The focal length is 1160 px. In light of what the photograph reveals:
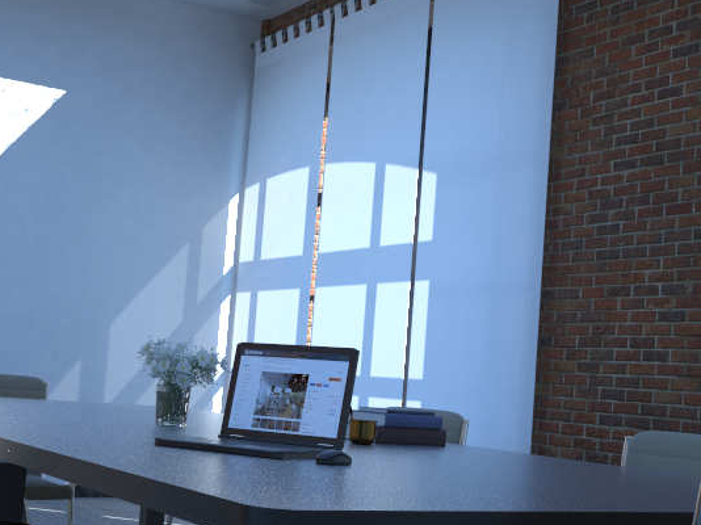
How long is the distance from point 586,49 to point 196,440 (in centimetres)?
419

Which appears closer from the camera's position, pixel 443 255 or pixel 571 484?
pixel 571 484

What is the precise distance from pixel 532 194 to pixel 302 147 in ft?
9.12

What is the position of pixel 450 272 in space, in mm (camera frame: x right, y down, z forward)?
(612, 61, 7063)

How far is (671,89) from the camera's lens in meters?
5.80

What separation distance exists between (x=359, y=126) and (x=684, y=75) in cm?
292

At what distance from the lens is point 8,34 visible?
28.8 ft

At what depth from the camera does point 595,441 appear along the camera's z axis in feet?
19.5

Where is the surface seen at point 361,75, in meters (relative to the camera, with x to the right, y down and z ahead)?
(0.08, -1.32, 8.25)

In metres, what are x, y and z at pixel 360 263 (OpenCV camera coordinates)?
(0.07, 0.01, 7.96)

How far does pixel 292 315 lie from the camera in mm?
8691

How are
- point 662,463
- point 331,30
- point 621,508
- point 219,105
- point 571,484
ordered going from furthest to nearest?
point 219,105
point 331,30
point 662,463
point 571,484
point 621,508

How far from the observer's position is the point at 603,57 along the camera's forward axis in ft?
20.5

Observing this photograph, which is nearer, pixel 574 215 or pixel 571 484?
pixel 571 484

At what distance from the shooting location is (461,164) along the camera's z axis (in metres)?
7.11

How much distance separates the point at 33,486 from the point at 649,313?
123 inches

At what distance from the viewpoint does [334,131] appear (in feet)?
27.8

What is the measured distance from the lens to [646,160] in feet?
19.3

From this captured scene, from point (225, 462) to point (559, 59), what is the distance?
4602 mm

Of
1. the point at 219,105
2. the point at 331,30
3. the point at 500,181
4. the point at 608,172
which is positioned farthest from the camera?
the point at 219,105

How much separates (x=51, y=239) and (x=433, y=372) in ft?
11.1

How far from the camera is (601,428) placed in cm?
592

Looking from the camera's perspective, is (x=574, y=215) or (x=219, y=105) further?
(x=219, y=105)
